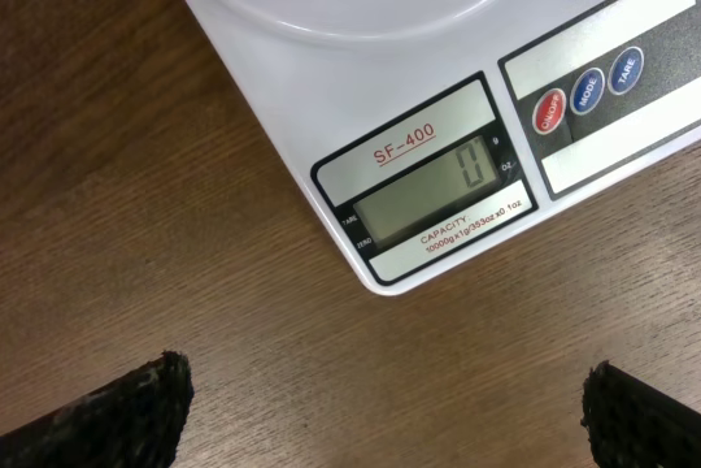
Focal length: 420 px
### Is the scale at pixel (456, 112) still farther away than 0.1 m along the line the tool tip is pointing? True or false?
False.

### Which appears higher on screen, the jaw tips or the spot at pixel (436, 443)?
In the photo, the jaw tips appear higher than the spot at pixel (436, 443).

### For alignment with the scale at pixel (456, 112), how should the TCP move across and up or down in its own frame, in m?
To line the gripper up with the scale at pixel (456, 112) in its own frame, it should move 0.021 m right and 0.046 m up.

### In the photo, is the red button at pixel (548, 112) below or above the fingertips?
The red button at pixel (548, 112) appears above the fingertips in the photo.

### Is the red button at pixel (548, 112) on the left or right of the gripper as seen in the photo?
It's right for the red button at pixel (548, 112).

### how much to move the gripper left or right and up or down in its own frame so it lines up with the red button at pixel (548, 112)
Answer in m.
It's 0.055 m right and 0.046 m up in the gripper's frame.

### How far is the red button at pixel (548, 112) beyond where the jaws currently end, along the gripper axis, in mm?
That'd be 81 mm.

